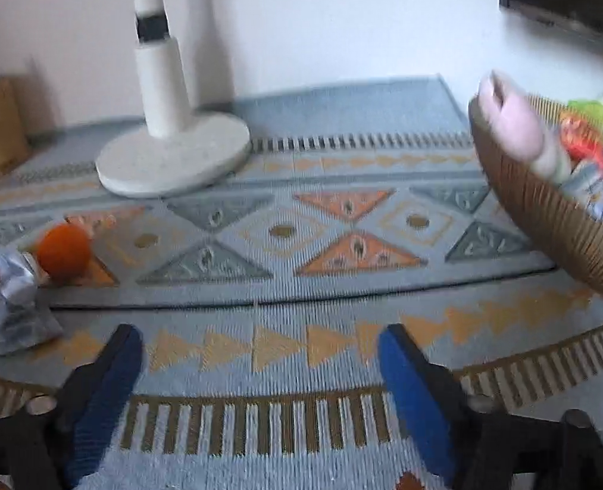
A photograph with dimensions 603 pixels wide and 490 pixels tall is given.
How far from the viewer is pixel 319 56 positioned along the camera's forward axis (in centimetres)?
38.8

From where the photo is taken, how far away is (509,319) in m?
0.191

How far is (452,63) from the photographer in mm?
397

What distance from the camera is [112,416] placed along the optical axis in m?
0.076

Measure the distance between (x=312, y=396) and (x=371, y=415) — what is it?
0.097 feet

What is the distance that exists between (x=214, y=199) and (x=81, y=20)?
287 millimetres

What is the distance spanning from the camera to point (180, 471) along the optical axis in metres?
0.131

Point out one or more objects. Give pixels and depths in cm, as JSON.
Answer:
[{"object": "orange ball", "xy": [65, 252], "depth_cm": 20.7}, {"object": "woven basket", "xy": [569, 233], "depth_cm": 16.7}]

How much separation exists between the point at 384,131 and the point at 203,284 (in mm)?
269

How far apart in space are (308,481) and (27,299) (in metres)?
0.174

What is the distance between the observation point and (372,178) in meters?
0.311

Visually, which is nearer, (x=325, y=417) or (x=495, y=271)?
(x=325, y=417)

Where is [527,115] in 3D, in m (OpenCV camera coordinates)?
(0.129, -0.069, 0.168)

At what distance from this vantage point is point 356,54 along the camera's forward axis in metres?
0.388

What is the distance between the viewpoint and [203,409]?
6.15 inches

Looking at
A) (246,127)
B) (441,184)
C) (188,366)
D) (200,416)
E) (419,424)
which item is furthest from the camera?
(246,127)

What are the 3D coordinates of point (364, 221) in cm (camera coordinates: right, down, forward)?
(4.6, -1.6, 26.5)

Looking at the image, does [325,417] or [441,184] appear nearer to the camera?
[325,417]
